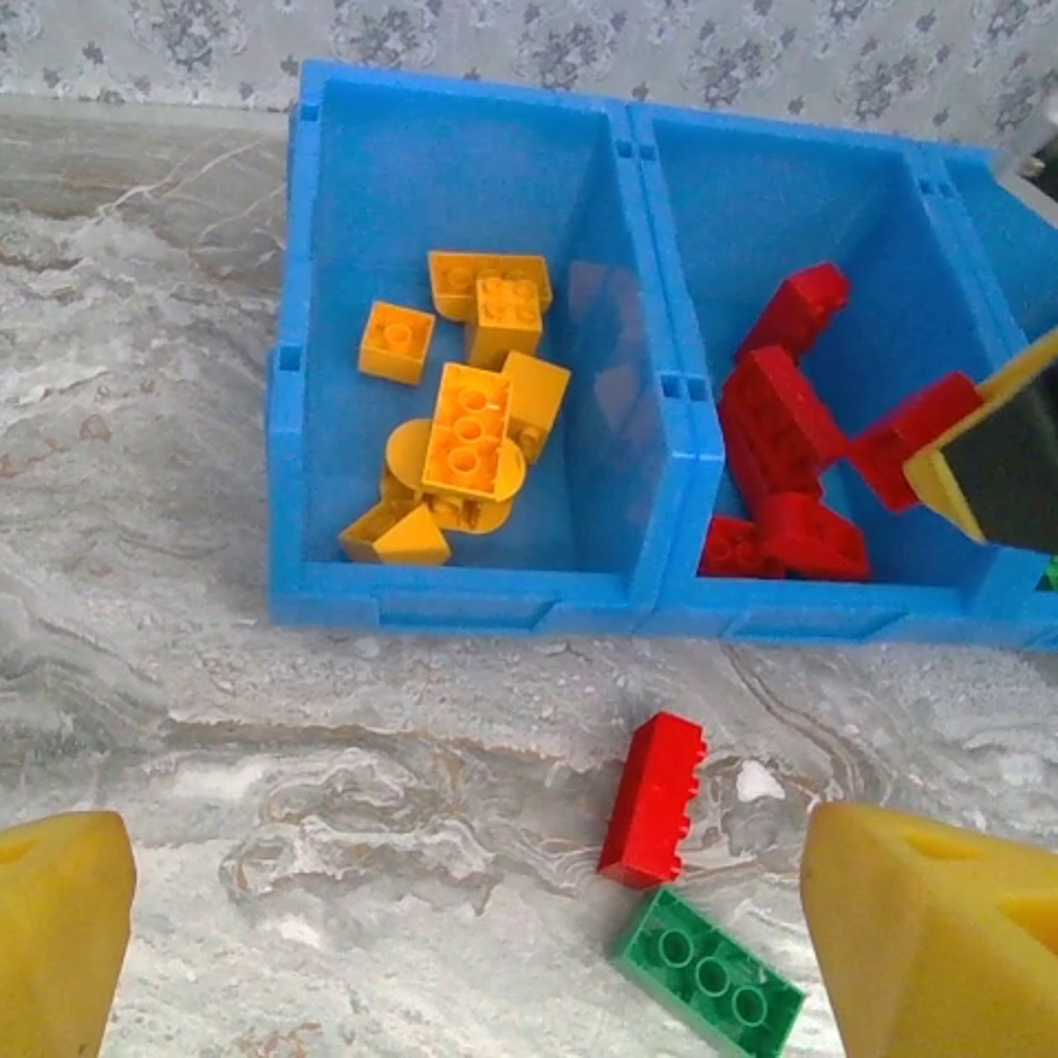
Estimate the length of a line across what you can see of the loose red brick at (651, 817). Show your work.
True span ~ 6.8 cm
Opposite edges: (634, 886), (677, 715)
Span in pixels = sqrt((677 - 634)**2 + (886 - 715)**2) = 176 px
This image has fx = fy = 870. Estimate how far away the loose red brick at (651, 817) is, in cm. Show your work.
Distance from the camera = focal length * true span / span in pixels = 870 * 6.8 / 176 = 33.6 cm
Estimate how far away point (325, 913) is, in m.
0.324
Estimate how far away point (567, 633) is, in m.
0.394
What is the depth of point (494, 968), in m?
0.324
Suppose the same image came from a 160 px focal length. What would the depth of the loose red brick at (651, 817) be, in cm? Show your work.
Distance from the camera = focal length * true span / span in pixels = 160 * 6.8 / 176 = 6.2 cm
